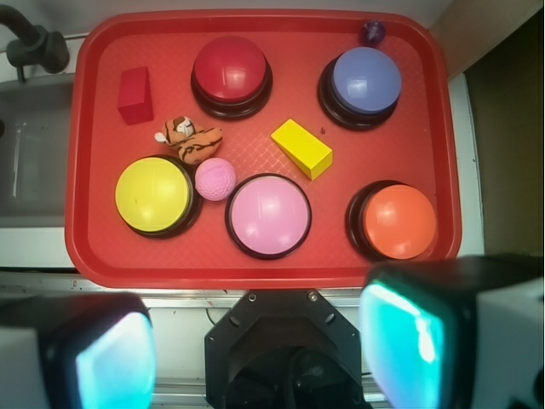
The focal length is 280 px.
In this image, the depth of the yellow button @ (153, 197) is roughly 0.257 meters.
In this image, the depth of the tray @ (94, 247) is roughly 0.283 meters.
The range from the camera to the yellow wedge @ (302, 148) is 0.285 meters.
